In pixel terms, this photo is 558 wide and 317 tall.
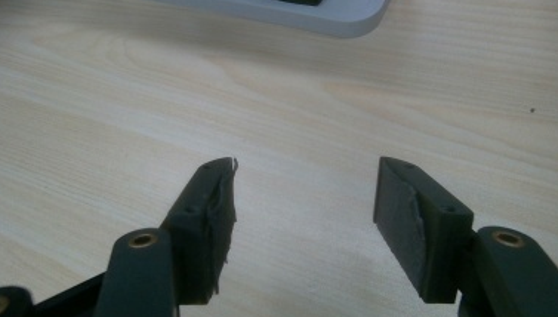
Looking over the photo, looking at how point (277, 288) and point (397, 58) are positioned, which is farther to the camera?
point (397, 58)

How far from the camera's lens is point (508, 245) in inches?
2.52

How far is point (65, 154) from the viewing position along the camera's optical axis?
19.4cm

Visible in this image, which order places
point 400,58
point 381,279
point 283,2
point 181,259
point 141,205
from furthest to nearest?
point 283,2 → point 400,58 → point 141,205 → point 381,279 → point 181,259

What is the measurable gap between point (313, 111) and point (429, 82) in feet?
0.221

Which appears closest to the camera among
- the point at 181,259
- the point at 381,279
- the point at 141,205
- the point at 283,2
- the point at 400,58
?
the point at 181,259

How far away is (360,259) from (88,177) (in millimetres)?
155

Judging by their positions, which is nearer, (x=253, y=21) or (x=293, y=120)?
(x=293, y=120)

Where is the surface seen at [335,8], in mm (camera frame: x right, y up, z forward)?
(36, 95, 204)

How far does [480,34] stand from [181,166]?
0.626 ft

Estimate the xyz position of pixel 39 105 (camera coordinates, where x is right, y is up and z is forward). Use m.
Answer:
(-0.165, 0.036, 0.219)

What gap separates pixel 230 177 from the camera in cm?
9.4

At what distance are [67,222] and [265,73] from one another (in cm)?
14.1

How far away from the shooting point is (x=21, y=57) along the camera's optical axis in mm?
249

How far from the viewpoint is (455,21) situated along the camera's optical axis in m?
0.200

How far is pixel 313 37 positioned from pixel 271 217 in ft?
0.405

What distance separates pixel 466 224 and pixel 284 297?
3.56 inches

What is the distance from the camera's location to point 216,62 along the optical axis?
21.3 cm

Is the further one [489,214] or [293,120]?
[293,120]

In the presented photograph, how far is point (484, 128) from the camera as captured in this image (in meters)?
0.162

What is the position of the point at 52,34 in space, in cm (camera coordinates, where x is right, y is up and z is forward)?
(-18.3, 10.0, 25.7)

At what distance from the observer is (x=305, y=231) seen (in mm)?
150

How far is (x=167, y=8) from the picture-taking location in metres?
0.251
